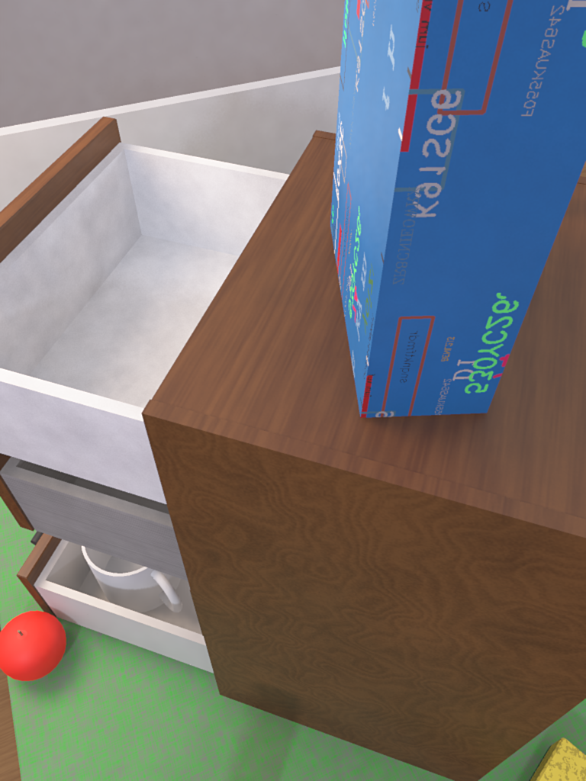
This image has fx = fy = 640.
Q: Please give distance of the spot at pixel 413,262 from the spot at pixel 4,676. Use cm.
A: approximately 158.4 cm
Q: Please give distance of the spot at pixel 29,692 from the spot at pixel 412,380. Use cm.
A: approximately 59.0 cm
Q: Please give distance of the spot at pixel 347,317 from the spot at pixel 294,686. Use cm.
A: approximately 36.5 cm
